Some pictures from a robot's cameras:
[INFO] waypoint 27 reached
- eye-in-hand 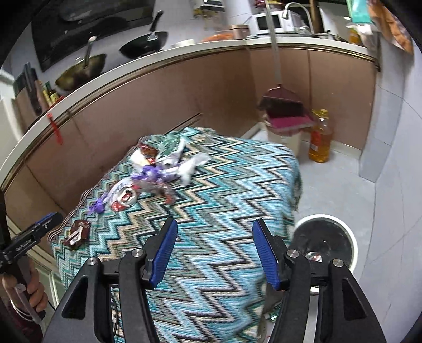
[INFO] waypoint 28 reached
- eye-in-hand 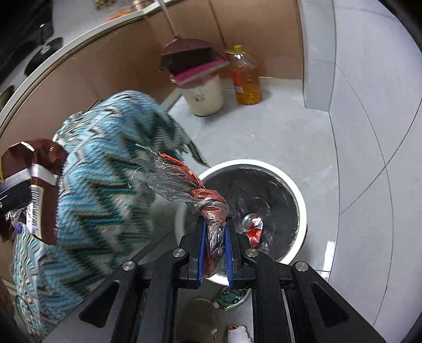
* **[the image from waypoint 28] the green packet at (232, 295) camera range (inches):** 15.4
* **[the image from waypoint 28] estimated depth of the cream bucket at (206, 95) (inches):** 30.6
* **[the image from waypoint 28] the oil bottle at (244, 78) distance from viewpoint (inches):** 28.6
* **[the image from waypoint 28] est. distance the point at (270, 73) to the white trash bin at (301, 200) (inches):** 35.7
